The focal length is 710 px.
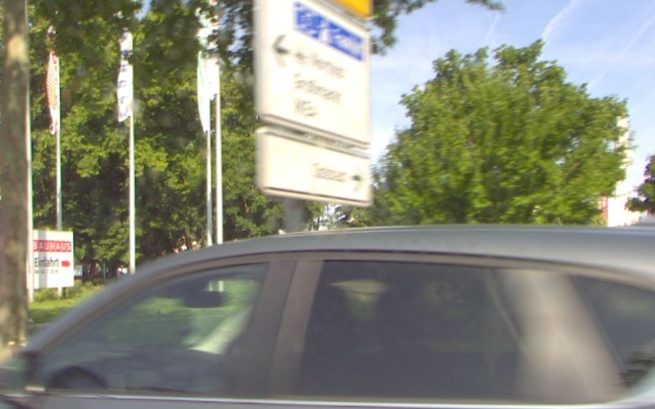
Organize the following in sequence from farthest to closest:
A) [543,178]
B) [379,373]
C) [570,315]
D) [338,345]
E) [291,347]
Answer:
[543,178] → [379,373] → [338,345] → [291,347] → [570,315]

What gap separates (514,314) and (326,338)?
608mm

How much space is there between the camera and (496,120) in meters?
12.7

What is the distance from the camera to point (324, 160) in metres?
6.51

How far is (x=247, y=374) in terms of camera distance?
360cm

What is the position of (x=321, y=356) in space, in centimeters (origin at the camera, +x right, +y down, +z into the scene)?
(-2, 44, 214)

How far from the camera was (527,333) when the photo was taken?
1.82m

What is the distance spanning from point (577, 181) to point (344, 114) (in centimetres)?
794

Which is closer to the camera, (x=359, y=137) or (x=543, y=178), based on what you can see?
(x=359, y=137)

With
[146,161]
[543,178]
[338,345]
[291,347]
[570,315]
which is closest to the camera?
[570,315]

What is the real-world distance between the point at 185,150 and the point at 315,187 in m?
44.8

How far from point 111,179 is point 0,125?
4217 centimetres

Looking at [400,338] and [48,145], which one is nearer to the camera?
[400,338]

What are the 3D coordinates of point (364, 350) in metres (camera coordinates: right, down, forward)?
(0.12, 0.45, 2.27)

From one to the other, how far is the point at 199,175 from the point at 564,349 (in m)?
40.5

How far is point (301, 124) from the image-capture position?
6.10 metres

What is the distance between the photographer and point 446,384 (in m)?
3.29

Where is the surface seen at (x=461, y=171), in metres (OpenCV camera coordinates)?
(2.10, -0.49, 12.06)

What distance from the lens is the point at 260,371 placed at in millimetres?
3565

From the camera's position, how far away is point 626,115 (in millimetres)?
20329

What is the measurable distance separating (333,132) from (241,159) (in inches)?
1378

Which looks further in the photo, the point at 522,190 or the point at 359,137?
the point at 522,190

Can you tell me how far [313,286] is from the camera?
2.10m
